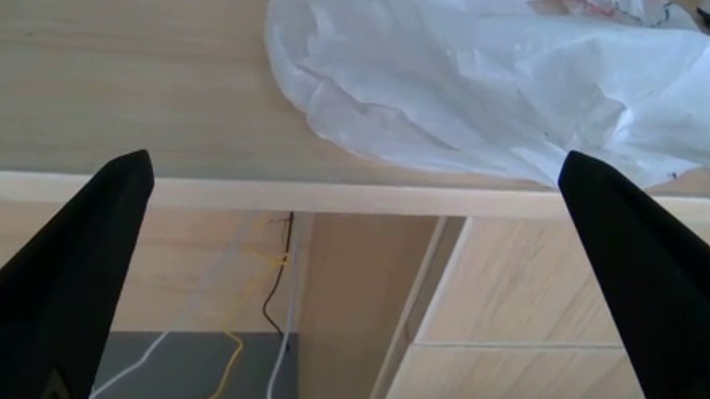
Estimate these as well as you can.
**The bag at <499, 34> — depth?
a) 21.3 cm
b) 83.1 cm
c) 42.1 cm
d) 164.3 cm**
a)

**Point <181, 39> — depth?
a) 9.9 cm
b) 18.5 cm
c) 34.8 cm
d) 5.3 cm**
c)

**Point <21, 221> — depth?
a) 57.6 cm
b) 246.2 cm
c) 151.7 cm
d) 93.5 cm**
d)

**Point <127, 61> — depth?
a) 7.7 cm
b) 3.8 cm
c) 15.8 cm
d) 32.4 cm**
d)

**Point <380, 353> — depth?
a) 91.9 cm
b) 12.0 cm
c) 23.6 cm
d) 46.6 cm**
d)

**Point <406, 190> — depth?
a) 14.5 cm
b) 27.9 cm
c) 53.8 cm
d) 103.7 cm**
b)

